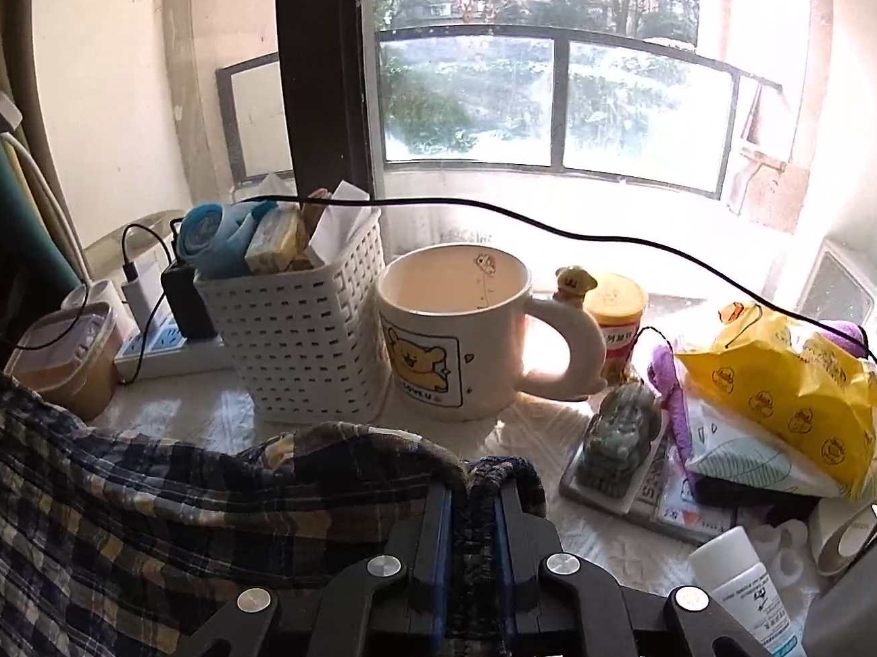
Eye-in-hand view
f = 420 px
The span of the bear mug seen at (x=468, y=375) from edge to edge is 0.116 m.
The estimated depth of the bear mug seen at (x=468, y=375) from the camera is 0.244 m.
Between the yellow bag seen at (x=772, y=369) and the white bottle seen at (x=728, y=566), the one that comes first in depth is the white bottle.
